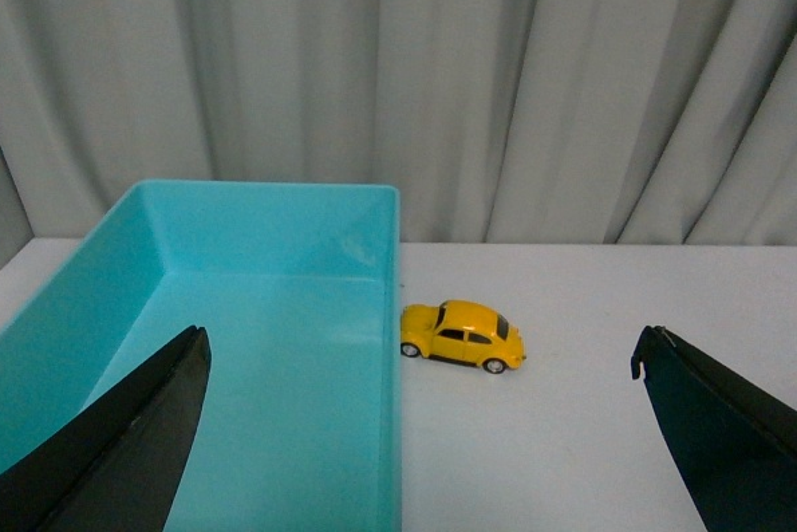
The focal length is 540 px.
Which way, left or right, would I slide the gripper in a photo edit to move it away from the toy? left
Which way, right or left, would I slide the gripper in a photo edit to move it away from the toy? left
